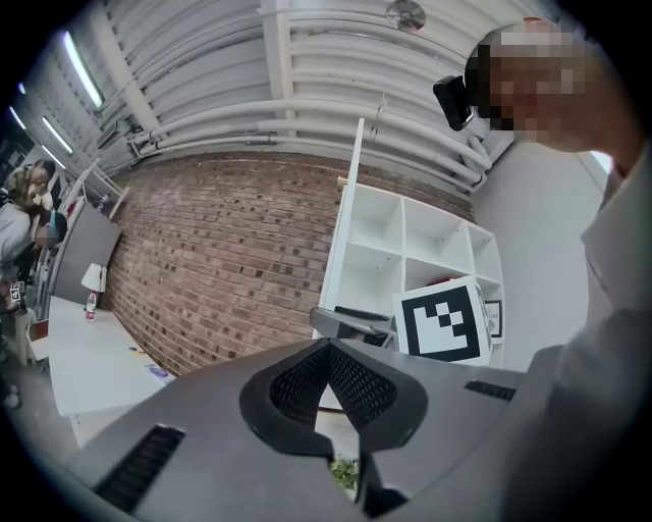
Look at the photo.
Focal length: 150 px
[request] How far apart are the spot at pixel 457,166 and the spot at pixel 209,237 in real space, point to point, in centimeters?
[reply] approx. 191.5 centimetres
[request] How far would I have to move to get from the spot at pixel 348,329 to the spot at pixel 295,256 in a straight line, in centimeters?
[reply] approx. 75.9 centimetres
[request] From where this photo was taken, how far away is the spot at pixel 295,256, in centimeters?
[reply] approx. 87.8 centimetres
[request] The spot at pixel 338,333 vs the spot at pixel 457,166: is the first one farther from the camera?
[reply] no
[request] Estimate how far from the lens the spot at pixel 209,237 is. In centimeters, please.
[reply] approx. 88.7 centimetres
[request] Please tell me the depth of the spot at pixel 255,318 as seen from the camera. In centimeters, please.
[reply] approx. 75.4 centimetres
[request] Estimate the distance between the camera and the spot at pixel 369,362. In centimeters, please.
[reply] approx. 7.3 centimetres
[request] Is the gap between the camera and the spot at pixel 348,329 smaller than 20 centimetres?
[reply] yes
